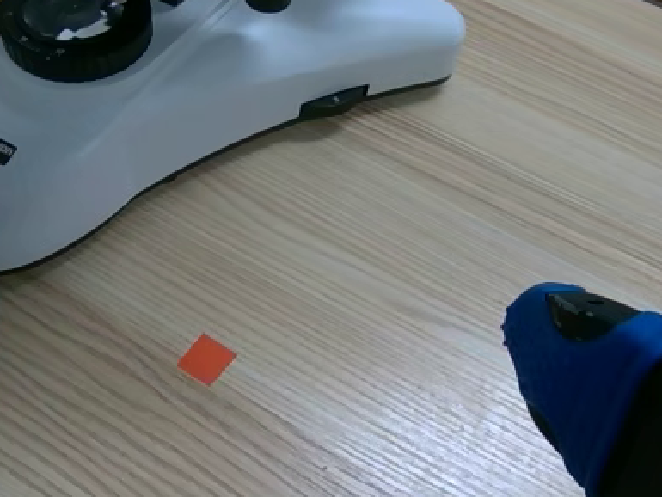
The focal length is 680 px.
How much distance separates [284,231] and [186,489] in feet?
0.445

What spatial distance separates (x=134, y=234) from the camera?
32.9 cm

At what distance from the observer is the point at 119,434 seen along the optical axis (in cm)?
27.4

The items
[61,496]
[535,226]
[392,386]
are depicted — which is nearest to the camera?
[61,496]

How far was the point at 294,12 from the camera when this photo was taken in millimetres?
350

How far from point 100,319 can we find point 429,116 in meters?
0.219

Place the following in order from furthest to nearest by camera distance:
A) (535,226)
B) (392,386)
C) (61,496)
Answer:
(535,226), (392,386), (61,496)

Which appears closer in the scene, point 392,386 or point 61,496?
point 61,496

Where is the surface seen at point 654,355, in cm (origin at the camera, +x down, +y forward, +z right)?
(1.4, 8.6, 4.1)

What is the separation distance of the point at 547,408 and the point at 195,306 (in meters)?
0.229

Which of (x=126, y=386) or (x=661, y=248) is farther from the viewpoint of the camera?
(x=661, y=248)

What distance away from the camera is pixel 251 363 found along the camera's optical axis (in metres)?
0.300

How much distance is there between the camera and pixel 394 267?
0.340m

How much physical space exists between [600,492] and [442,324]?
0.229 meters

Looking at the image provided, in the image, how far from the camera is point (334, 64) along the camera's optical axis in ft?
1.161

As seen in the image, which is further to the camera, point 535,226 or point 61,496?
point 535,226

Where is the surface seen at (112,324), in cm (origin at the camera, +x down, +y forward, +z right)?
(3.5, 30.1, -10.0)

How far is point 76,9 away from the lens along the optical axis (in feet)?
0.924

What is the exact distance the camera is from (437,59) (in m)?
0.392

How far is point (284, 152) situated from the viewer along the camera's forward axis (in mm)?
371

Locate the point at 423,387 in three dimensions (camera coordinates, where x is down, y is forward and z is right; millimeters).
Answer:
(64, 305, 42)

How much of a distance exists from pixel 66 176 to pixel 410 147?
0.625ft

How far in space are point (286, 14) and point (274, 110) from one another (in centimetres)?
4.8
